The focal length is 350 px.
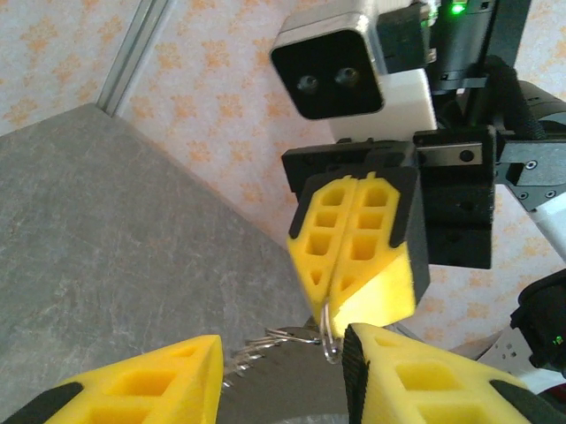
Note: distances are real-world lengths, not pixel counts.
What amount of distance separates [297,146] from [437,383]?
637 millimetres

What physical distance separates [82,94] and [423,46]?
2.150 ft

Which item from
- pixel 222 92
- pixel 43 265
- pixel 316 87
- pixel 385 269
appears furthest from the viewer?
pixel 222 92

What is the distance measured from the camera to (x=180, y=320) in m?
0.492

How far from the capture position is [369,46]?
128 mm

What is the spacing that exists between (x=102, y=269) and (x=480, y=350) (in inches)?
33.43

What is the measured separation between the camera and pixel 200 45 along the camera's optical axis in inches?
24.60

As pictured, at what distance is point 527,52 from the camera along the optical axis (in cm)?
53.2

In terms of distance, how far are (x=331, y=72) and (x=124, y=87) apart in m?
0.649

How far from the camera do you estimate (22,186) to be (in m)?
0.469

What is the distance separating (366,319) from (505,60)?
0.179 meters

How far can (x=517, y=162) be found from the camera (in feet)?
0.686

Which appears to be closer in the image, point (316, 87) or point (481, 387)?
point (481, 387)

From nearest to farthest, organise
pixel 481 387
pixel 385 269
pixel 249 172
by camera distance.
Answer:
1. pixel 481 387
2. pixel 385 269
3. pixel 249 172

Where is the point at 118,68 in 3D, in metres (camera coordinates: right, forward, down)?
(-0.300, 0.648, -0.271)

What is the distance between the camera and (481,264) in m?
0.170

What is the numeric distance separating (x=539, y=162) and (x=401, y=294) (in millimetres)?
149

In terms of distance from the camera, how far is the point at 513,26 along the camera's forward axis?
0.627ft

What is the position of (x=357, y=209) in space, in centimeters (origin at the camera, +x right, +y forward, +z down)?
(3.2, 14.2, -0.1)

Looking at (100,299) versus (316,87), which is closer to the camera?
(316,87)

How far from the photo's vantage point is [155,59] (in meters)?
0.653

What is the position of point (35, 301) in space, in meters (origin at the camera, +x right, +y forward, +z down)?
(-0.276, 0.391, 0.101)

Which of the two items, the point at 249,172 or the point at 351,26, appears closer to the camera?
the point at 351,26
